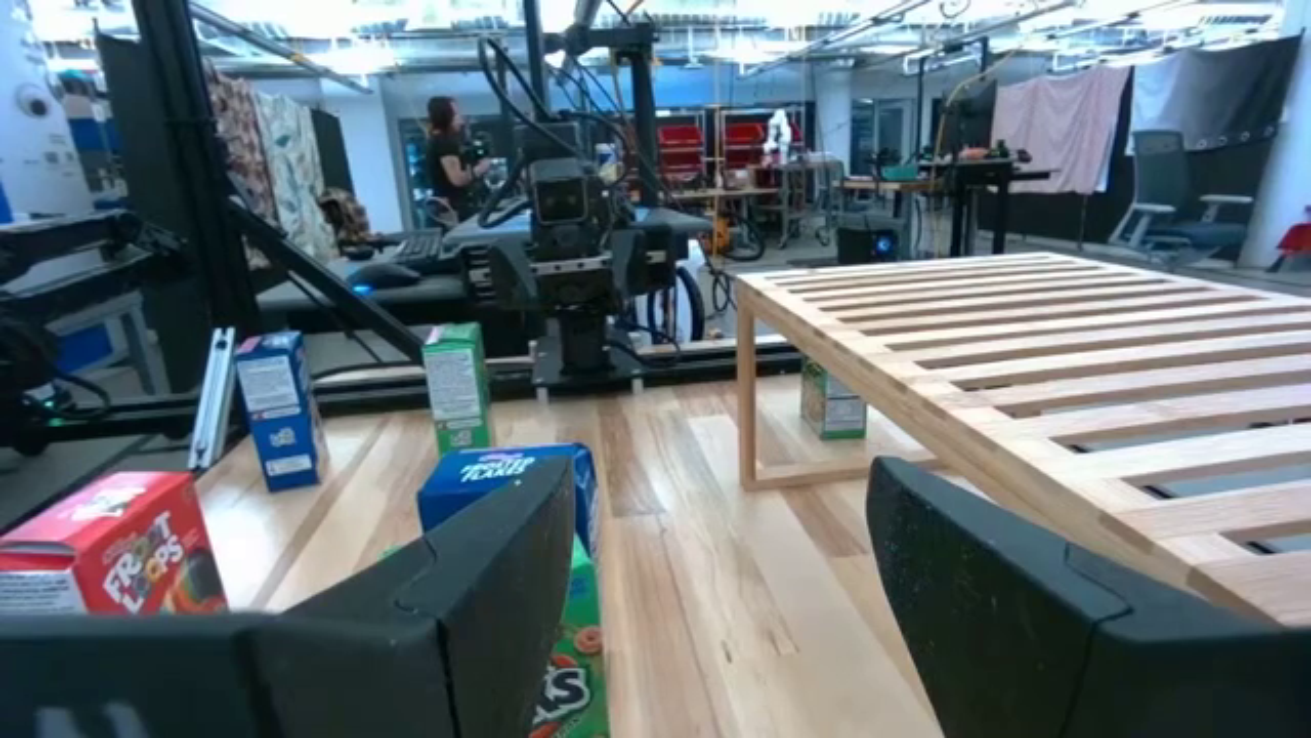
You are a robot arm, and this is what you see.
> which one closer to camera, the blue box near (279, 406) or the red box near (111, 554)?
That would be the red box.
